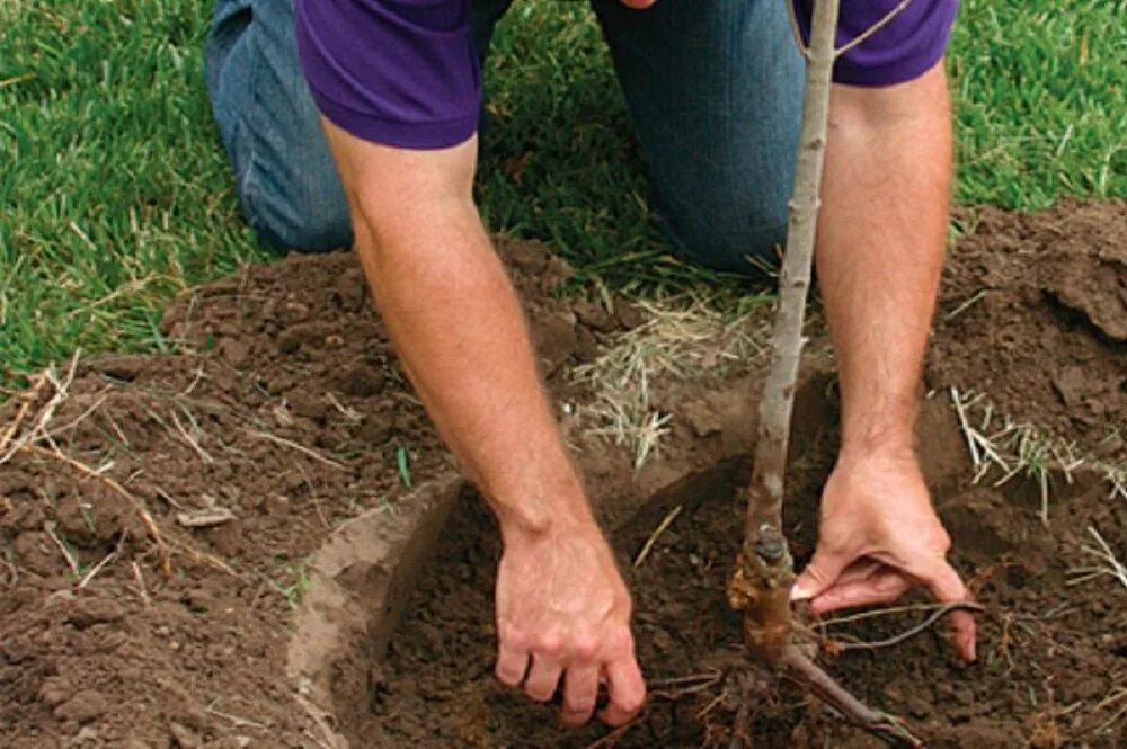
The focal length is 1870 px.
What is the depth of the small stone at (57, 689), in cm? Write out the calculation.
Edge pixels: (40, 689), (74, 689)
True span ≈ 4.1 cm
Apparent span = 74 - 40 = 34 px
Depth = focal length × true span / apparent span = 1870 × 4.1 / 34 = 225.5 cm
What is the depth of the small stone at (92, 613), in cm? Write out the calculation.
Edge pixels: (67, 620), (123, 609)
True span ≈ 7.3 cm
Apparent span = √((123 - 67)² + (620 - 609)²) = 57 px
Depth = focal length × true span / apparent span = 1870 × 7.3 / 57 = 239.5 cm
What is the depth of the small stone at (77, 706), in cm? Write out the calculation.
Edge pixels: (60, 720), (100, 692)
True span ≈ 5.7 cm
Apparent span = √((100 - 60)² + (720 - 692)²) = 49 px
Depth = focal length × true span / apparent span = 1870 × 5.7 / 49 = 217.5 cm
